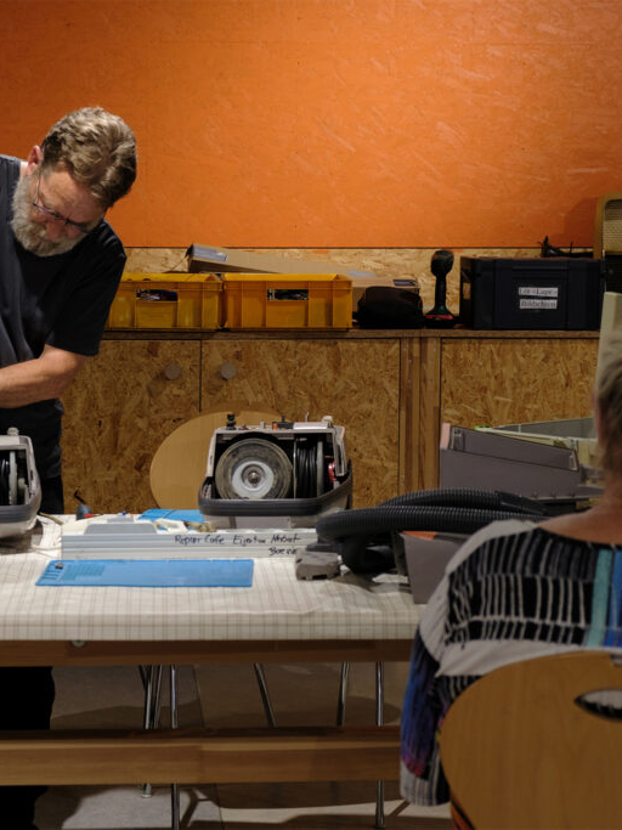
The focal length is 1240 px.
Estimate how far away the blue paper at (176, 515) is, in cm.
260.7
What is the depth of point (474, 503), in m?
2.05
